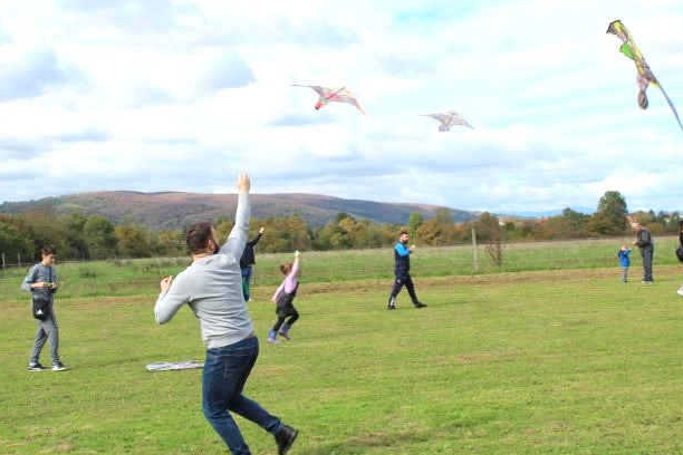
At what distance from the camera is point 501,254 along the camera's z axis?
1433 inches

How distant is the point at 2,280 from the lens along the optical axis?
39476 mm

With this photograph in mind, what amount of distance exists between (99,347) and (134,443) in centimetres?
850

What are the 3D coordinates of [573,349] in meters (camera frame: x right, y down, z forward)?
(3.61, 1.91, 11.79)

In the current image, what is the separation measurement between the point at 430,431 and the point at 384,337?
759 cm

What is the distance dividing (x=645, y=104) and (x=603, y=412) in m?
5.62

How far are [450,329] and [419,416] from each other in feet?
25.7

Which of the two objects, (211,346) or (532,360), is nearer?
(211,346)

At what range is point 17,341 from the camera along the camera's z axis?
16.7m

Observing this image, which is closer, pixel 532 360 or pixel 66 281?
pixel 532 360

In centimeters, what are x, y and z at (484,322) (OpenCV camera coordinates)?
(307, 204, 1620)

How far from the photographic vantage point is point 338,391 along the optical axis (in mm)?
9366

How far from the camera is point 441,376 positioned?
10053 mm

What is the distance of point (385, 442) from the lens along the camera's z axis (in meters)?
6.79

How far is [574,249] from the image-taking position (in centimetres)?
4739

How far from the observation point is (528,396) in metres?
8.37

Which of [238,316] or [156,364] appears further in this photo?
[156,364]

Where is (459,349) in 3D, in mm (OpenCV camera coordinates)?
(1938, 2012, 12446)

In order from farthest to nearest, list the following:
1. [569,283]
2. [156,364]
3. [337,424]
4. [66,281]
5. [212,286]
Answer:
1. [66,281]
2. [569,283]
3. [156,364]
4. [337,424]
5. [212,286]

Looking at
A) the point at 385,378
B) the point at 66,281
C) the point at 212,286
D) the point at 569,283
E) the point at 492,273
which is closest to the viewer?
the point at 212,286

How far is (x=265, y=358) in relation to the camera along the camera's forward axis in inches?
497

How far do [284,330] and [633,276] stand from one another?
59.0ft

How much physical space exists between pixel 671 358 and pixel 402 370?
146 inches
